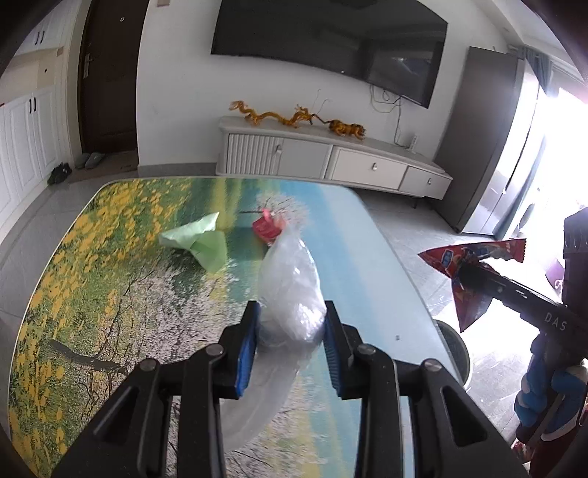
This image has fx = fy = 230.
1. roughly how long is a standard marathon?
about 42.2 kilometres
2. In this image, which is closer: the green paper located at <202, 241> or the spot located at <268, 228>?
The green paper
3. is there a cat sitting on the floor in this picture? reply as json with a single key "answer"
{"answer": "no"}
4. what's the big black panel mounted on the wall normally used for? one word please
watching
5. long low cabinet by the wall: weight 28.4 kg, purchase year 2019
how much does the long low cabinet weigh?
The long low cabinet weighs 28.4 kg.
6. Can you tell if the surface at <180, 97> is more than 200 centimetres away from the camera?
No
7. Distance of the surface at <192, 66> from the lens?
89.3 centimetres
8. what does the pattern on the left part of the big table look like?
It looks like a tree with dark branches and lots of yellow and green leaves or blossoms.
